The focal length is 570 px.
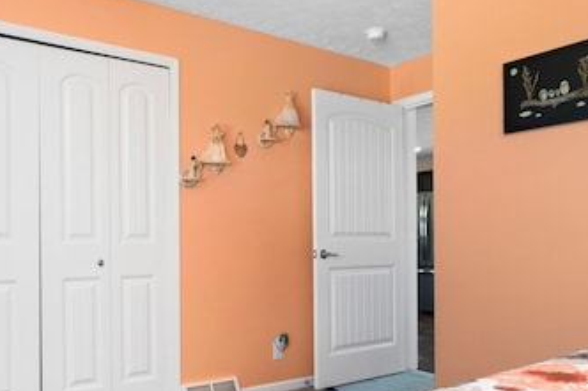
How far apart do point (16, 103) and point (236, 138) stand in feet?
4.39

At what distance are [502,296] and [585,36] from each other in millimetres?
1167

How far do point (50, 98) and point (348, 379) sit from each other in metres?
2.63

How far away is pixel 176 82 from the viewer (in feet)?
11.1

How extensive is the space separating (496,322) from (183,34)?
2.34m

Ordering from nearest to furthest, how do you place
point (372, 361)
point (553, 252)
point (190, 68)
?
point (553, 252) < point (190, 68) < point (372, 361)

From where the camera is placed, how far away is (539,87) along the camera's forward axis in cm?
265

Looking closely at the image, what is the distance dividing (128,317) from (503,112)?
2.20m

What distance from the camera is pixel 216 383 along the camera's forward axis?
3.40 meters

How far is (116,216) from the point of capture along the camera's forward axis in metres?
3.10

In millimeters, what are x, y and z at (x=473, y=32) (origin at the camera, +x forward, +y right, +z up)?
(2937, 855, 783)

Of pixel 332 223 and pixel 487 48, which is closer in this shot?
pixel 487 48

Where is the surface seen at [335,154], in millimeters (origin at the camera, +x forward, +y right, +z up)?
(4012, 271, 274)

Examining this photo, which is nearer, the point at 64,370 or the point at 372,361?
the point at 64,370

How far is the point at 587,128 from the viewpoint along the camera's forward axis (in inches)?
99.4

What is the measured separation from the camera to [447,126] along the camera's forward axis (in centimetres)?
304

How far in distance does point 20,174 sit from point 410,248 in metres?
2.87

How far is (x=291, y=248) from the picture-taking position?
3.90 meters

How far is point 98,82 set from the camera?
10.1ft

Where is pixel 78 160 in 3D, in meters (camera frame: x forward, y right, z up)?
(2.97, -1.16, 0.19)

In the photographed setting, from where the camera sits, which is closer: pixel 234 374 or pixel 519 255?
pixel 519 255

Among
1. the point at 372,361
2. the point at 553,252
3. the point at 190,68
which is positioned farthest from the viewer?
the point at 372,361

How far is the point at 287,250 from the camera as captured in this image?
3.88 meters
